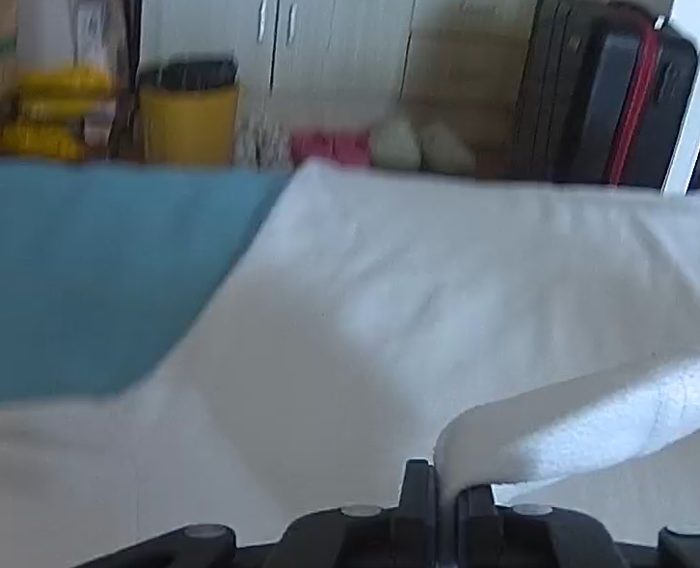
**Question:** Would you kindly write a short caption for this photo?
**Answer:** Gripper pinching a fold of white cloth

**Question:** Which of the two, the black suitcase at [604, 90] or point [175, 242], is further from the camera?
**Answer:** the black suitcase at [604, 90]

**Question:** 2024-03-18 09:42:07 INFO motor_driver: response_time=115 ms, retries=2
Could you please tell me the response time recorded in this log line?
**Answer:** The recorded response time is 115 ms.

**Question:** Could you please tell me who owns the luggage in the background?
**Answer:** Sorry, the photo can't show that.

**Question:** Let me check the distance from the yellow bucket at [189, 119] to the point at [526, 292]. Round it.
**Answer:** 47 in

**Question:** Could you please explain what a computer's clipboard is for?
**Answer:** It temporarily holds copied or cut content so that it can be pasted elsewhere.

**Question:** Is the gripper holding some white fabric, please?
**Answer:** Yes, white fabric is held between its jaws.

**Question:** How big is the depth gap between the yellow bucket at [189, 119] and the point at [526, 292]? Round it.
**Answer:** 41 in

